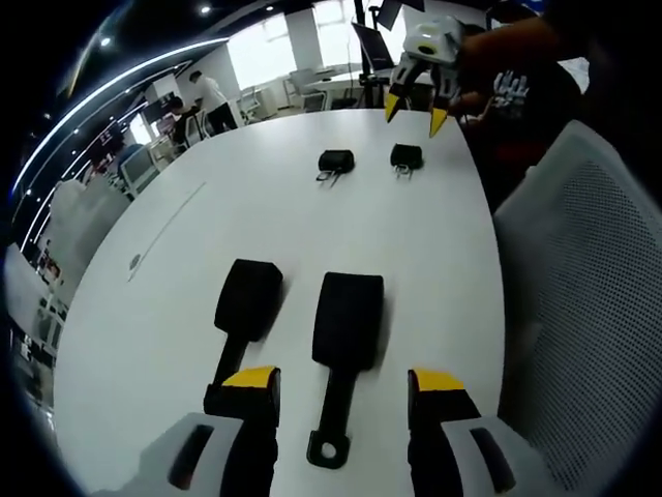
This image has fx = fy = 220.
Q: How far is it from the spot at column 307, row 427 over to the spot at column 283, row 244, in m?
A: 0.186 m
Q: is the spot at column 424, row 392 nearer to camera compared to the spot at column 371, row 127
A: yes
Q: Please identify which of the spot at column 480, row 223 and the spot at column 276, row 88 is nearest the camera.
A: the spot at column 480, row 223
